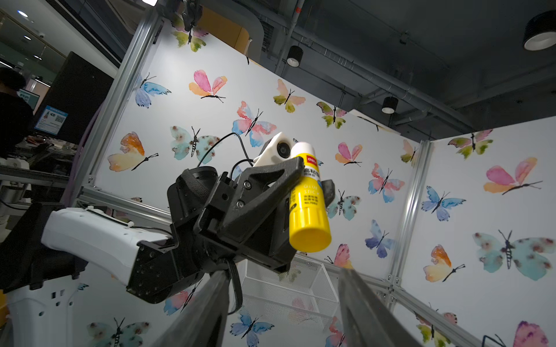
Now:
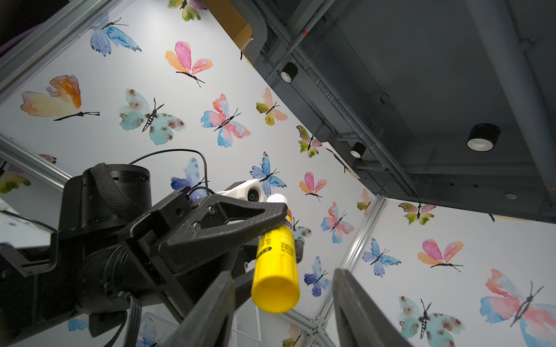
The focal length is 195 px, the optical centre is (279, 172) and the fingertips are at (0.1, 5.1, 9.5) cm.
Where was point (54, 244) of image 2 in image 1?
[174, 231]
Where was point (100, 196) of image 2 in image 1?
[191, 192]
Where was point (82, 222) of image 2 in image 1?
[185, 213]
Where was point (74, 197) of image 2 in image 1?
[175, 198]
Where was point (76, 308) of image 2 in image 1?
[199, 270]
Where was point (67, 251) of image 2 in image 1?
[181, 234]
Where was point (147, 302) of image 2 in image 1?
[237, 260]
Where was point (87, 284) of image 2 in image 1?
[199, 253]
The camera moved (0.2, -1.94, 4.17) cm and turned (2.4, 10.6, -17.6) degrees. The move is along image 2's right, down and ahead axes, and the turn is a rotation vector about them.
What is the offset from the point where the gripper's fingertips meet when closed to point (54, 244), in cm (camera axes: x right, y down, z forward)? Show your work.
Match in image 1: (174, 231)
Lens distortion: small
Without the rotation = (174, 231) rotated by (-2.4, -10.6, 17.6) degrees = (103, 203)
Parallax in x = 103 - 54 = 49 px
Pixels from centre = 103 - 279 = -176 px
Depth = (focal length × move right - pixels from centre × move ahead) / parallax = (195 × 0.2 - (-176) × 4.17) / 49 = (39 - (-733.92)) / 49 = 772.92 / 49 = 15.8 cm
Right of the camera ≈ -18.3 cm
Down from the camera ≈ 5.5 cm
Offset = (right, down, depth) - fingertips = (-18.3, 5.5, 15.8) - (0.1, 5.1, 9.5) = (-18.4, 0.4, 6.3) cm
Between the fingers? no
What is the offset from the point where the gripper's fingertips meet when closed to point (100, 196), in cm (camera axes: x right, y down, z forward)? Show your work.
Match in image 1: (191, 192)
Lens distortion: small, but non-square pixels can throw off triangulation
Depth ≈ 16.6 cm
Right of the camera ≈ -15.4 cm
Down from the camera ≈ 2.0 cm
Offset = (right, down, depth) - fingertips = (-15.4, 2.0, 16.6) - (0.1, 5.1, 9.5) = (-15.5, -3.1, 7.1) cm
Between the fingers? no
